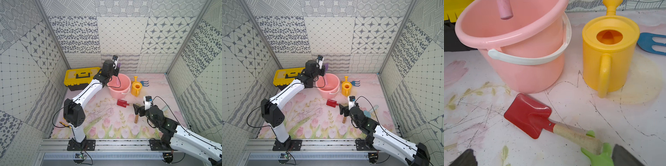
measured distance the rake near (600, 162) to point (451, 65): 52.6 centimeters
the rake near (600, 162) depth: 25.6 centimeters
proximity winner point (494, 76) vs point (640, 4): point (494, 76)
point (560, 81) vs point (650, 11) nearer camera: point (560, 81)
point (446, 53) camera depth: 52.9 centimeters
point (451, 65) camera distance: 48.0 centimeters
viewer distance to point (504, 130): 31.6 centimeters
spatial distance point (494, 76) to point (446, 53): 28.6 centimeters
